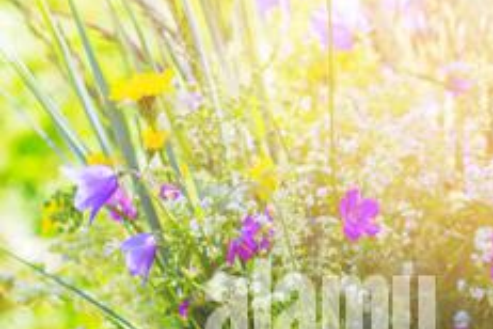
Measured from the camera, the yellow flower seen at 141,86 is 4.2 feet away.
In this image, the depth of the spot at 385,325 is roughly 4.2 feet.
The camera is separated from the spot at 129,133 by 4.6 feet.
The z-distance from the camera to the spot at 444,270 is 4.4 feet.
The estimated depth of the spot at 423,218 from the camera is 4.4 feet.
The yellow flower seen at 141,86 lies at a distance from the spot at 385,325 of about 0.6 feet.
